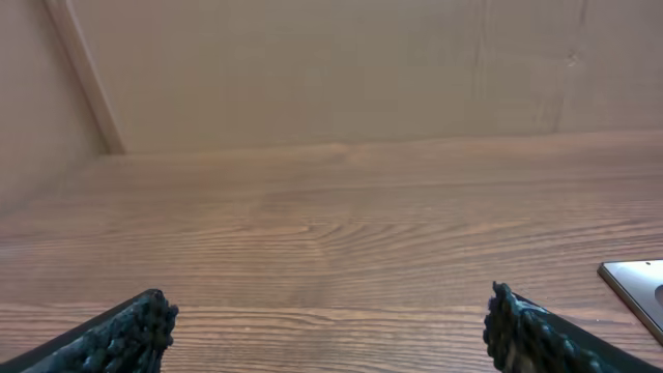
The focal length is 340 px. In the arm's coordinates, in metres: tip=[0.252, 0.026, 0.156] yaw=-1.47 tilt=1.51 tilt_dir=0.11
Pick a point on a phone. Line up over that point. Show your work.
Phone: pixel (637, 290)
Going straight down, the gripper lands: below the picture
Error right in the picture ≈ 0.246 m
Error up in the picture ≈ 0.134 m
Picture right, in the arm's axes = (cos(yaw), sin(yaw)) = (cos(-1.47), sin(-1.47)) = (0.101, -0.995)
Picture up, in the arm's axes = (-sin(yaw), cos(yaw)) = (0.995, 0.101)
Move = error right × picture right + error up × picture up = 0.246 × (0.101, -0.995) + 0.134 × (0.995, 0.101) = (0.158, -0.231) m
Goal = tip + move = (0.252, 0.026) + (0.158, -0.231) = (0.410, -0.205) m
Length of the move = √(0.158² + (-0.231)²) = 0.280 m
Lined up already (within 0.02 m)? 0.280 ≥ 0.02, so no
